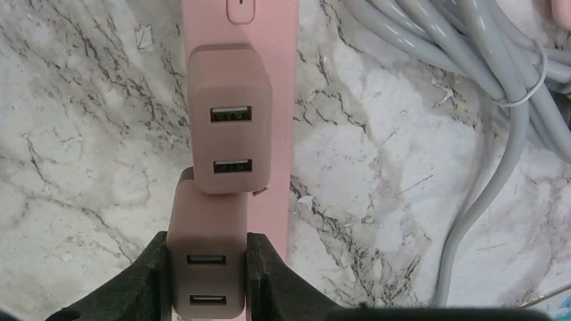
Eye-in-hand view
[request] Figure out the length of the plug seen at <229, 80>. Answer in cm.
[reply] 5.1
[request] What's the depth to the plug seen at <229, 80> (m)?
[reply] 0.113
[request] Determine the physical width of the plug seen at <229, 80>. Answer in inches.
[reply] 0.9
